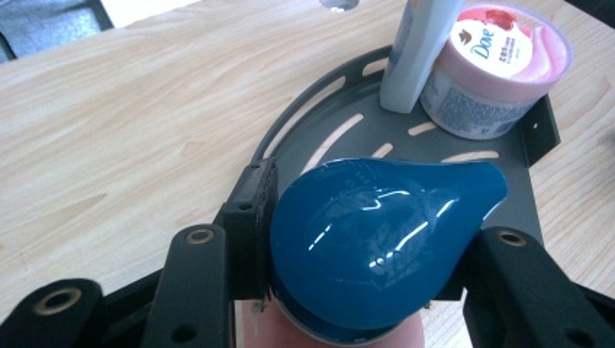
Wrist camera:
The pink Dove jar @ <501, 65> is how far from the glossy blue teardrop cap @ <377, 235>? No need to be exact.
221 mm
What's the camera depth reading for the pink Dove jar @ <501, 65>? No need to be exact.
228 mm
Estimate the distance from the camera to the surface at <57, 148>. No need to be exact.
260 mm
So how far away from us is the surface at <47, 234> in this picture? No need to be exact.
225 mm
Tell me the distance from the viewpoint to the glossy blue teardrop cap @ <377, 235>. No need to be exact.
71 mm
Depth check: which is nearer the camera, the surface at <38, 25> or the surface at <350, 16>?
the surface at <350, 16>
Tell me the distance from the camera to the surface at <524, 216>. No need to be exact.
245 mm
